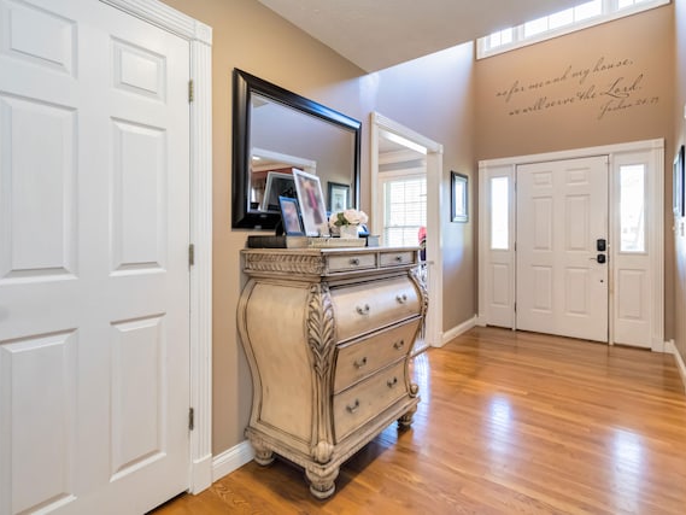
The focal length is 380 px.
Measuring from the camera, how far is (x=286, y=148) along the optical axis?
2.15 meters

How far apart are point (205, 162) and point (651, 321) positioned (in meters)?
4.54

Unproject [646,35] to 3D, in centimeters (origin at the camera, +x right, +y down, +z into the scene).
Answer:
(311, -227, 392)

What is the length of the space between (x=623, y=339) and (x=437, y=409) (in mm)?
2839

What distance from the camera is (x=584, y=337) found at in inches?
170

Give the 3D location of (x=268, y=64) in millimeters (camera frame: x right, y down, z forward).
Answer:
(-399, -1028, 2024)

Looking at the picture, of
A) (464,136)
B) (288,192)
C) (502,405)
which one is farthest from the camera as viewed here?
(464,136)

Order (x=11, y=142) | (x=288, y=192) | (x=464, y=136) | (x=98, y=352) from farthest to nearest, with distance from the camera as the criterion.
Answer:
1. (x=464, y=136)
2. (x=288, y=192)
3. (x=98, y=352)
4. (x=11, y=142)

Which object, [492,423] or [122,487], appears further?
[492,423]

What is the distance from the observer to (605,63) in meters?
4.13

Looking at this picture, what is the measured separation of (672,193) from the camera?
3769 millimetres

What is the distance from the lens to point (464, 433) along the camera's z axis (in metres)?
2.24

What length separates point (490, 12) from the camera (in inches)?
80.5

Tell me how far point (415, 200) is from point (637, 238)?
9.33 ft

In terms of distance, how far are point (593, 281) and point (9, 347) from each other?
4.91 m

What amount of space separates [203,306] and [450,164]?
10.9 ft

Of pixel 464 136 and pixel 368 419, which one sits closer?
pixel 368 419

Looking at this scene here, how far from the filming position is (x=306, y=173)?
2242 millimetres

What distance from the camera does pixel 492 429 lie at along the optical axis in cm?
228

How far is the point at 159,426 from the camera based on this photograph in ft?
5.27

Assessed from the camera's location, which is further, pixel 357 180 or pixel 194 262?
pixel 357 180

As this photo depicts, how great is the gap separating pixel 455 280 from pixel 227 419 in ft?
10.3

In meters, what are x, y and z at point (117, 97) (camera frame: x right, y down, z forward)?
(-0.86, -0.61, 1.44)
